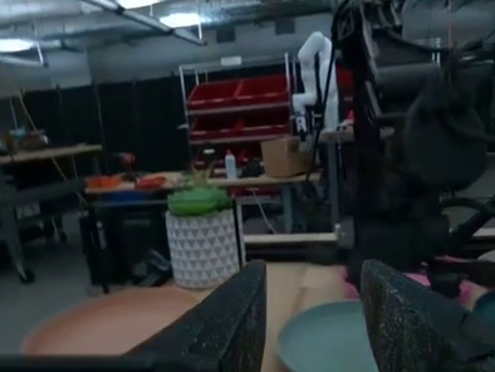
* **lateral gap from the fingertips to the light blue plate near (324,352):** 35 millimeters right.
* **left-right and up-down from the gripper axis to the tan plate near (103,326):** 226 millimeters left / 237 millimeters down.
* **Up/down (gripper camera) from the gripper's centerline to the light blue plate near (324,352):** Down.
